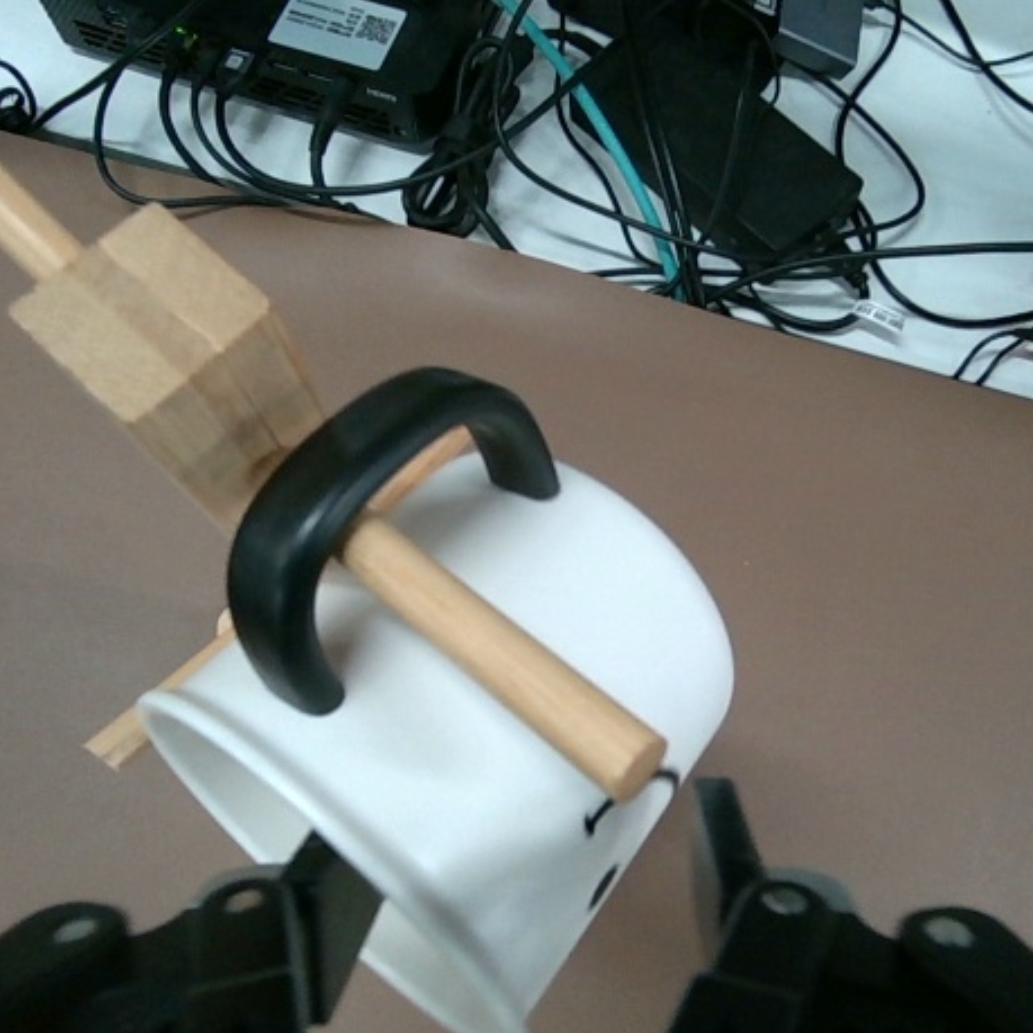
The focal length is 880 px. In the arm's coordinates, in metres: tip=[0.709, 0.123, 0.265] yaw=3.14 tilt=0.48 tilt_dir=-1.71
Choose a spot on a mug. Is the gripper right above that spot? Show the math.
Mug: at (473, 782)
Going straight down, the gripper lands at: (537, 850)
Error right in the picture: about -0.011 m
Error up in the picture: about 0.009 m
Picture right, in the arm's axes = (cos(yaw), sin(yaw)) = (cos(3.14), sin(3.14)) = (-1.000, 0.002)
Picture up, in the arm's axes = (-sin(yaw), cos(yaw)) = (-0.002, -1.000)
Move = error right * picture right + error up * picture up = -0.011 * (-1.000, 0.002) + 0.009 * (-0.002, -1.000) = (0.011, -0.009) m
Target = tip + move = (0.709, 0.123) + (0.011, -0.009) = (0.720, 0.114) m
Distance to move = sqrt(0.011^2 + (-0.009)^2) = 0.014 m
Lined up (within 0.02 m)? 0.014 < 0.02, so yes
